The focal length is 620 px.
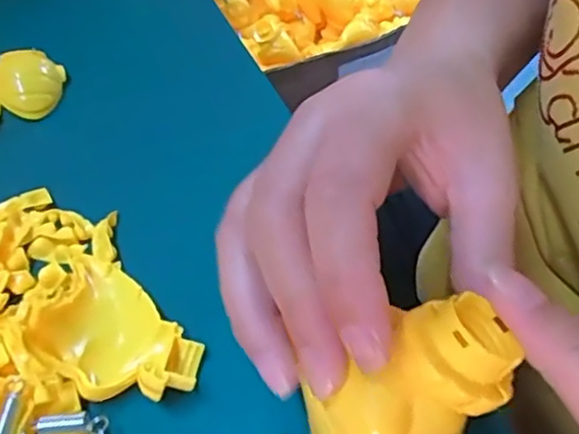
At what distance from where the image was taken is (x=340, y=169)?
16.6 centimetres

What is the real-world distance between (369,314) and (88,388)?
129 mm

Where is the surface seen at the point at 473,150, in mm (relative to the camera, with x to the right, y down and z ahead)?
(58, -21, 192)

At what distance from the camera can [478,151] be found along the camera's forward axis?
0.192 meters

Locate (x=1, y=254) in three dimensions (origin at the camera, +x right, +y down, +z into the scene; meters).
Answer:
(-0.123, 0.015, 0.279)

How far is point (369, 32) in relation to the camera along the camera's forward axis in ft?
2.900

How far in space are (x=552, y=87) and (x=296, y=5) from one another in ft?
2.399

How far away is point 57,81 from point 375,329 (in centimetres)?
27.6

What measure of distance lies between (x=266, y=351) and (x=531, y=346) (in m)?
0.073

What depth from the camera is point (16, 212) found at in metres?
0.300

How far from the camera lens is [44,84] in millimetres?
355

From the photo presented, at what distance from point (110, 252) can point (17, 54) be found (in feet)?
0.488

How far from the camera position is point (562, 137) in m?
0.230

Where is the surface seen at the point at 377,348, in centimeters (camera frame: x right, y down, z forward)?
(2.2, 3.2, 15.7)

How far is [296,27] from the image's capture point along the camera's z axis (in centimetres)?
90.2

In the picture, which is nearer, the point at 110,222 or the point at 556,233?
the point at 556,233

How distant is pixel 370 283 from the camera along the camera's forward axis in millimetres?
158

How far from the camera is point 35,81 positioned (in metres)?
0.352

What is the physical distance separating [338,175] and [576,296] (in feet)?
0.515
